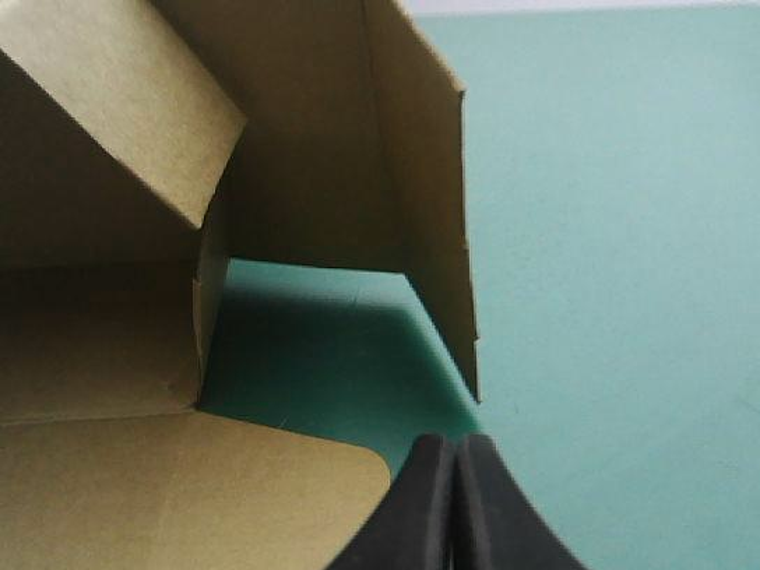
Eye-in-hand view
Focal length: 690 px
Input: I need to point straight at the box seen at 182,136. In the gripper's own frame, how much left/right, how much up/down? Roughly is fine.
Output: 0.09 metres to the left, 0.04 metres up
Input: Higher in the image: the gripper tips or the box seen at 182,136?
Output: the box seen at 182,136
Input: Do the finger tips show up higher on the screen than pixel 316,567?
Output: yes
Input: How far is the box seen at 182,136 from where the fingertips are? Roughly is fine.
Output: 0.17 metres
